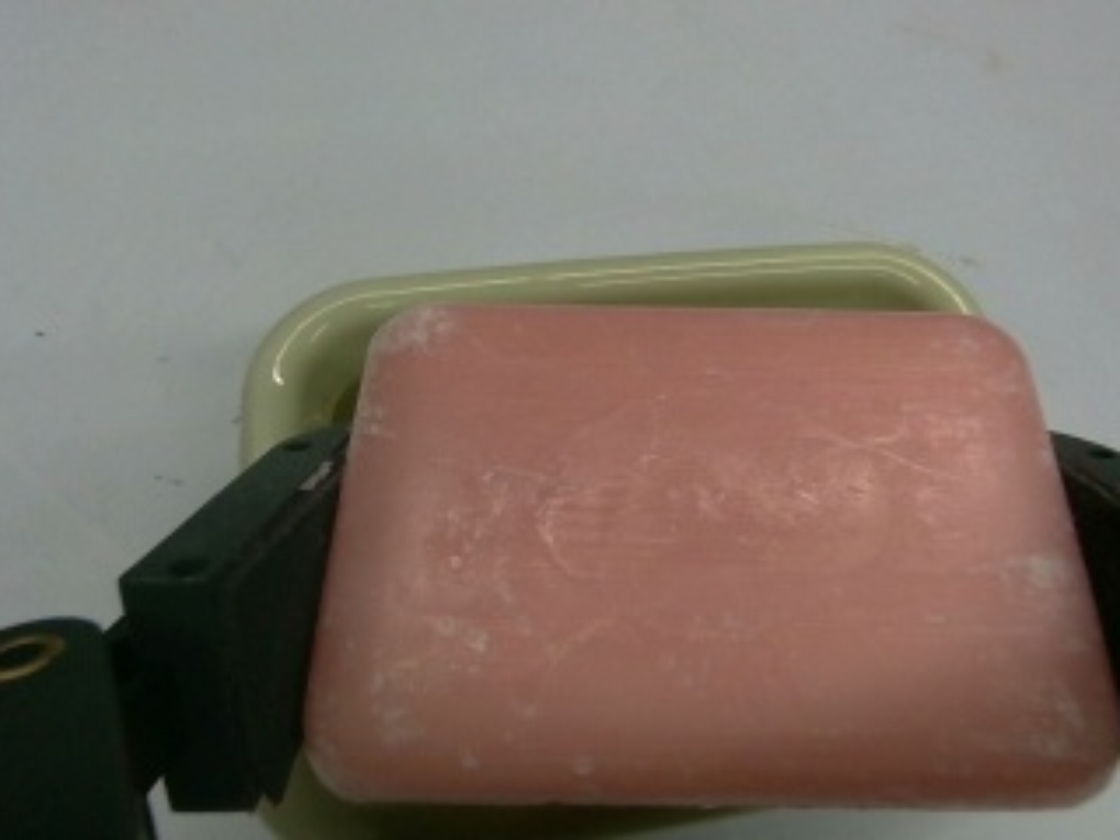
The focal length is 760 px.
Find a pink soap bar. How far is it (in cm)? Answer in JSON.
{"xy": [708, 579], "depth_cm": 7.1}
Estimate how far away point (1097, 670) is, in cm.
7.0
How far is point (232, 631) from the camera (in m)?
0.063
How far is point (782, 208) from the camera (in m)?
0.176
